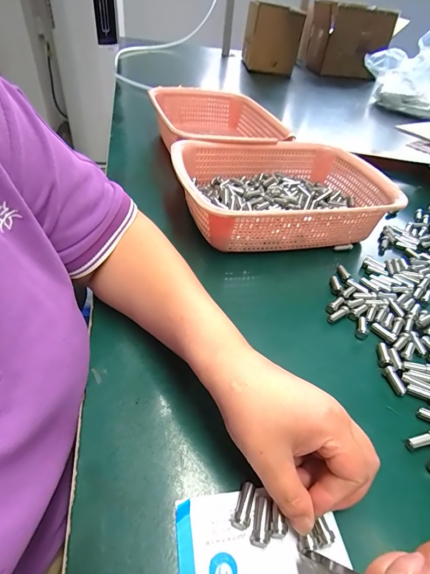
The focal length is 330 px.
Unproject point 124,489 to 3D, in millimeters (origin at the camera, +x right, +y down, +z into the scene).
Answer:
(-60, 135, 217)

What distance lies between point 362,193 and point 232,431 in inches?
17.70

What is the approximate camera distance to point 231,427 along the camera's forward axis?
20.8 centimetres

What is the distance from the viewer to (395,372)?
0.306 metres

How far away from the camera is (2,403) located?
0.651ft

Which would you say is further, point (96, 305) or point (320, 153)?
point (320, 153)

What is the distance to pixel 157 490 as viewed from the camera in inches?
8.56

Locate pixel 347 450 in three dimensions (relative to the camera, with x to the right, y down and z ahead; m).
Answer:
(0.079, 0.098, 0.194)

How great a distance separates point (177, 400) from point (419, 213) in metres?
0.516

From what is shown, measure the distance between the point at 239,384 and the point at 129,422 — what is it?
0.332ft

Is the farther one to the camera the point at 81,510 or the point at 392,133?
the point at 392,133

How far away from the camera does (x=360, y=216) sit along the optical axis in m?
0.422

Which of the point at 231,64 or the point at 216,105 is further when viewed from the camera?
the point at 231,64

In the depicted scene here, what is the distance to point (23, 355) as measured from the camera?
213 mm

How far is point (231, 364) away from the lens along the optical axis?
0.713 ft

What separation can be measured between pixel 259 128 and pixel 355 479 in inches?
28.05

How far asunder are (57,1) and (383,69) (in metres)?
1.916

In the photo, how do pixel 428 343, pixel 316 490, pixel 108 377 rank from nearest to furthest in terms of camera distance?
pixel 316 490 < pixel 108 377 < pixel 428 343

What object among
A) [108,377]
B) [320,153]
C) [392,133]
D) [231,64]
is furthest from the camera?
[231,64]

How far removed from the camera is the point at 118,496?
0.213 metres

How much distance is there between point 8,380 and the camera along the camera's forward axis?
20.3cm

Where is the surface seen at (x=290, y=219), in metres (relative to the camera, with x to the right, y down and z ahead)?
(0.090, -0.080, 0.401)

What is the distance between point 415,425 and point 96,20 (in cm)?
254.6
